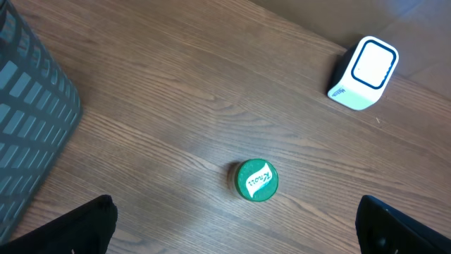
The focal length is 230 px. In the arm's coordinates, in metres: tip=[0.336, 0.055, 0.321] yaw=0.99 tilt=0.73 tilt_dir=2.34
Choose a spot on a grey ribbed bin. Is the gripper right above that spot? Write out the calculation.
Grey ribbed bin: at (39, 99)
Going straight down, the gripper lands at: (189, 191)
Gap right in the image ≈ -0.181 m
Gap up in the image ≈ 0.103 m
Image right, in the arm's axes = (cos(yaw), sin(yaw)) = (cos(0.99), sin(0.99)) = (0.549, 0.836)
Image up, in the arm's axes = (-sin(yaw), cos(yaw)) = (-0.836, 0.549)
Move = gap right × image right + gap up × image up = -0.181 × (0.549, 0.836) + 0.103 × (-0.836, 0.549) = (-0.185, -0.095) m
Target = tip + move = (0.336, 0.055) + (-0.185, -0.095) = (0.151, -0.040) m
Distance to move = √((-0.185)² + (-0.095)²) = 0.208 m
Lined up (within 0.02 m)? 0.208 ≥ 0.02, so no
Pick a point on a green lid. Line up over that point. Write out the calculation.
Green lid: at (256, 176)
Going straight down, the gripper lands at: (189, 191)
Gap right in the image ≈ 0.095 m
Gap up in the image ≈ 0.024 m
Image right, in the arm's axes = (cos(yaw), sin(yaw)) = (cos(0.99), sin(0.99)) = (0.549, 0.836)
Image up, in the arm's axes = (-sin(yaw), cos(yaw)) = (-0.836, 0.549)
Move = gap right × image right + gap up × image up = 0.095 × (0.549, 0.836) + 0.024 × (-0.836, 0.549) = (0.032, 0.093) m
Target = tip + move = (0.336, 0.055) + (0.032, 0.093) = (0.368, 0.148) m
Distance to move = √(0.032² + 0.093²) = 0.098 m
Lined up before moving (within 0.02 m)? 0.098 ≥ 0.02, so no
